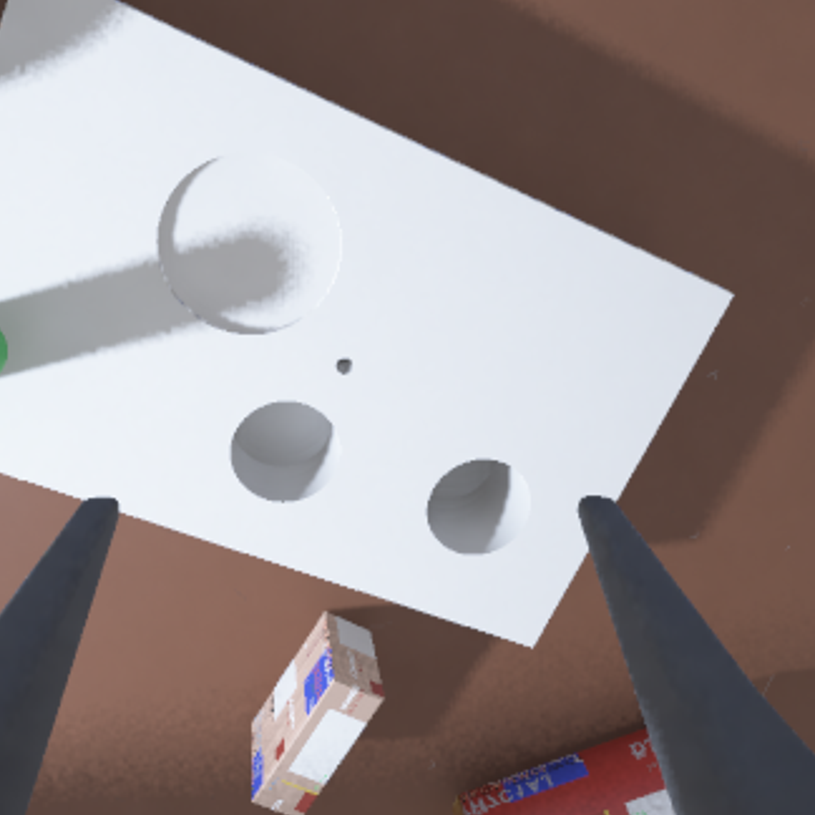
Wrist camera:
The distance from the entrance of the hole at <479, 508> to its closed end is 4.0 centimetres.
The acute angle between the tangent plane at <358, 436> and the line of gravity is 90 deg.
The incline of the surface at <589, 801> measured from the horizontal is 76 deg.
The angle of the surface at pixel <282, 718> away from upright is 0 deg.
